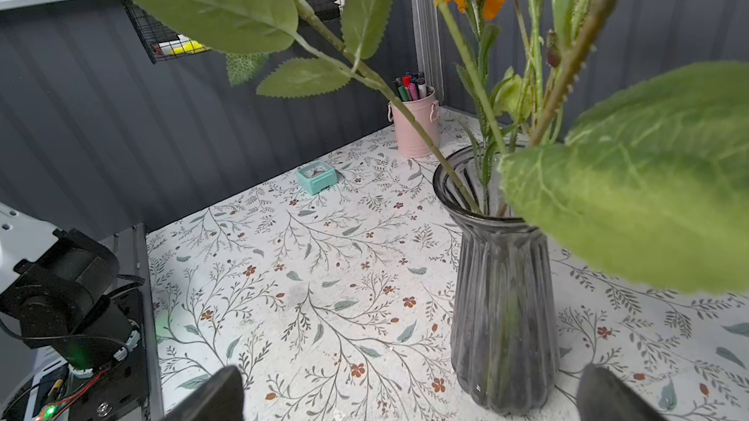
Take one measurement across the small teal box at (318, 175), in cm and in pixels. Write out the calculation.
True size ≈ 7.1 cm
Opposite edges: (300, 184), (333, 168)
Size in the image = √((333 − 300)² + (184 − 168)²) = 37 px
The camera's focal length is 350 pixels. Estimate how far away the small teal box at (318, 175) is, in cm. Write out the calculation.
Depth = focal length × true size / size in the image = 350 × 7.1 / 37 = 67.2 cm
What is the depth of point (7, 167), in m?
0.55
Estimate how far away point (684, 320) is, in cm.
36.4
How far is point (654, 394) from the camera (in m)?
0.31
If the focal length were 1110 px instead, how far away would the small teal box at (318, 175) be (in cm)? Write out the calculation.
Depth = focal length × true size / size in the image = 1110 × 7.1 / 37 = 213.0 cm
